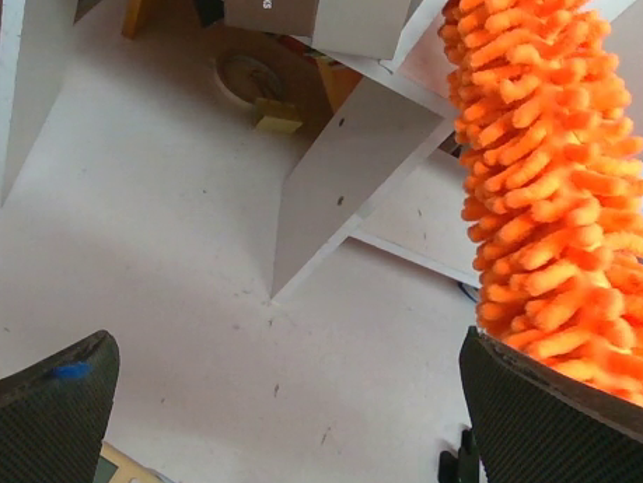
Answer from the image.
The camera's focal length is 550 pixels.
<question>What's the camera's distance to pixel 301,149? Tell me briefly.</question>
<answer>In this image, the depth of pixel 301,149 is roughly 64.3cm.</answer>
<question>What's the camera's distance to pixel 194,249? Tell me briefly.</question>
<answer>In this image, the depth of pixel 194,249 is roughly 48.7cm.</answer>
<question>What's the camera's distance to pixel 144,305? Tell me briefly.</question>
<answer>In this image, the depth of pixel 144,305 is roughly 43.2cm.</answer>
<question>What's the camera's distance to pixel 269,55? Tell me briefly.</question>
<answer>In this image, the depth of pixel 269,55 is roughly 71.3cm.</answer>
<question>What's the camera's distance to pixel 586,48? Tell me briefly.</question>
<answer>In this image, the depth of pixel 586,48 is roughly 25.8cm.</answer>
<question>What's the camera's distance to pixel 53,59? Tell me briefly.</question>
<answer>In this image, the depth of pixel 53,59 is roughly 42.2cm.</answer>
